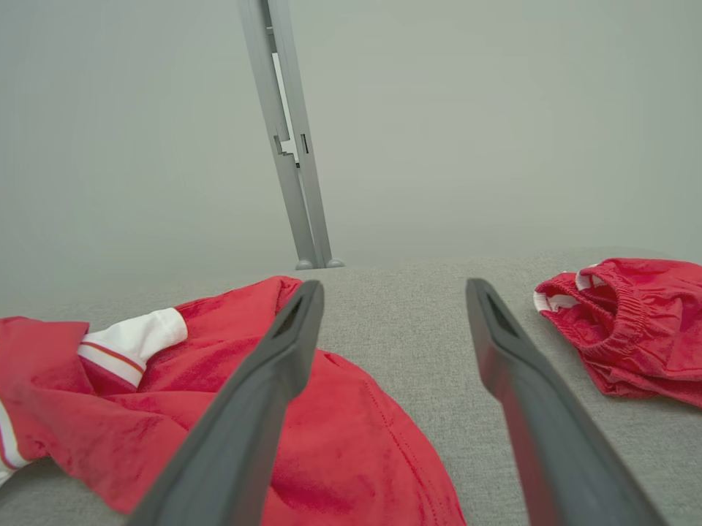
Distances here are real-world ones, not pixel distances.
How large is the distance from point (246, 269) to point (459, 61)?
59.4cm

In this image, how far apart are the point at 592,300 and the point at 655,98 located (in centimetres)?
56.1

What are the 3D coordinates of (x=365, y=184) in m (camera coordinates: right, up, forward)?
(0.029, 0.155, 0.705)

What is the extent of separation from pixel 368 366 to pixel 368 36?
55.2 centimetres

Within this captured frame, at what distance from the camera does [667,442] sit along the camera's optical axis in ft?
0.649

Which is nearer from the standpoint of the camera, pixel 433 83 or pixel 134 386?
pixel 134 386

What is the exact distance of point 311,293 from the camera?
10.3cm

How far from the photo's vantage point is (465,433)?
0.225 meters

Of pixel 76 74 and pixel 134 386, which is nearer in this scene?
pixel 134 386

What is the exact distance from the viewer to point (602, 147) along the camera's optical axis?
0.630 m

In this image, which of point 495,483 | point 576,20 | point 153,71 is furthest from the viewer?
point 153,71

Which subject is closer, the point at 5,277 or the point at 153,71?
the point at 153,71

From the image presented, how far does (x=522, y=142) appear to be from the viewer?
642 millimetres

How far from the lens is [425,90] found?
0.619 meters

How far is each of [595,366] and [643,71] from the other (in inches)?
24.36

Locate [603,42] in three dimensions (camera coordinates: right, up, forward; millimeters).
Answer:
(423, 372, 557)

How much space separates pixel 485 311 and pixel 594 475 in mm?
42

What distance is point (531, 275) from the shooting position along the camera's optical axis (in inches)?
15.26

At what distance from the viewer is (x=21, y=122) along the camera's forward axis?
72.0cm

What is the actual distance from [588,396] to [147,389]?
32.3 cm

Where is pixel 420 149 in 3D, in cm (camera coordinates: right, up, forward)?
(12.9, 21.3, 66.4)

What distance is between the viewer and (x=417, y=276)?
0.422 m

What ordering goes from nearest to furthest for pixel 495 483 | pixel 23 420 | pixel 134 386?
pixel 495 483
pixel 23 420
pixel 134 386
